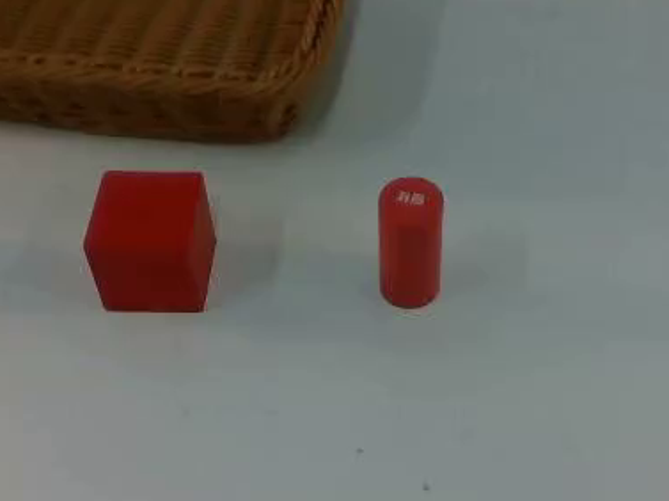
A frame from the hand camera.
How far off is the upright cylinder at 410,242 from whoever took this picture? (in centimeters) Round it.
48 centimeters
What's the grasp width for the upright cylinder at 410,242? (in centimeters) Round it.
3 centimeters
